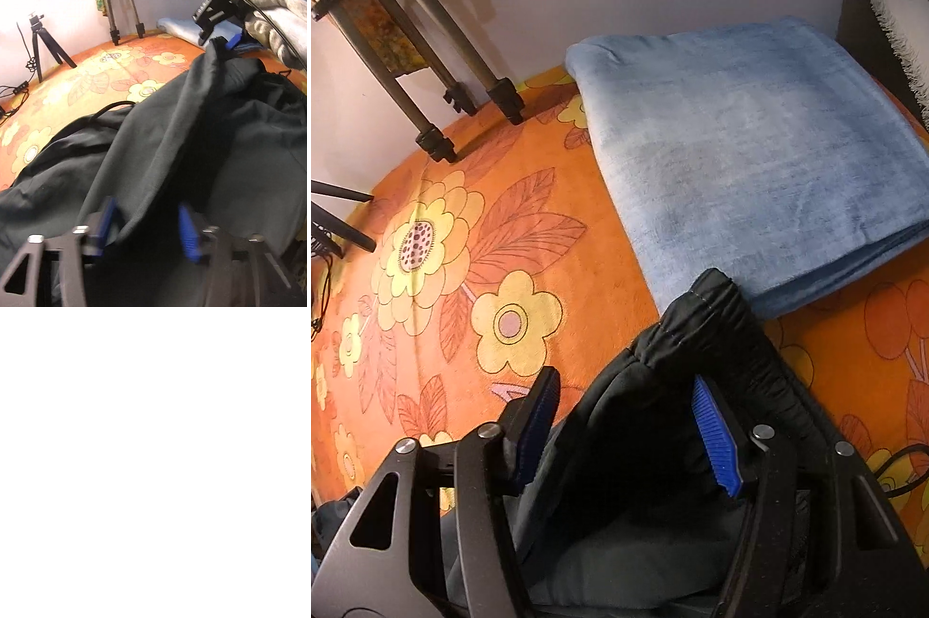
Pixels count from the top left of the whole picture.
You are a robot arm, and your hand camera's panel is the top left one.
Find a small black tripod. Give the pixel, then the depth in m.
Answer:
(48, 41), 0.267 m

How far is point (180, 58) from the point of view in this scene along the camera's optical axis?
0.28 meters

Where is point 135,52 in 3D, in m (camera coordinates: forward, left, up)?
(0.329, 0.040, 0.247)

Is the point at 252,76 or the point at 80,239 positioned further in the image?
the point at 252,76

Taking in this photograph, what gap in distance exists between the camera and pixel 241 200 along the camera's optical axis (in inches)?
4.64

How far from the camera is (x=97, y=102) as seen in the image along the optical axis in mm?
227

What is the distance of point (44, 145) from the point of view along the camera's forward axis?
0.641ft

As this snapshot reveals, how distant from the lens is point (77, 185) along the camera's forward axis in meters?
0.14

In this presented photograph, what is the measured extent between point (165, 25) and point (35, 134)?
45.5cm

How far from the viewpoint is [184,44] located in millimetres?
341

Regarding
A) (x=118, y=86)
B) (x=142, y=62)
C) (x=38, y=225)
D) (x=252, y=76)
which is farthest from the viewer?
(x=142, y=62)

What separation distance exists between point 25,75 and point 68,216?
1.737 feet

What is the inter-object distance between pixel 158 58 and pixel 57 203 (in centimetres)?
31.8

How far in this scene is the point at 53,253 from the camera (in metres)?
0.05

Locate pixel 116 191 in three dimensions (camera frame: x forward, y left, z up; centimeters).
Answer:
(12.1, 3.0, -3.1)

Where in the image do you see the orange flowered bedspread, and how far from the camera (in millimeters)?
(88, 81), 277 millimeters

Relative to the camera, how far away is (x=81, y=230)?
7.1 centimetres

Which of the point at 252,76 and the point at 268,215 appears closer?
the point at 268,215

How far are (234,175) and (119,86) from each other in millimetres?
218
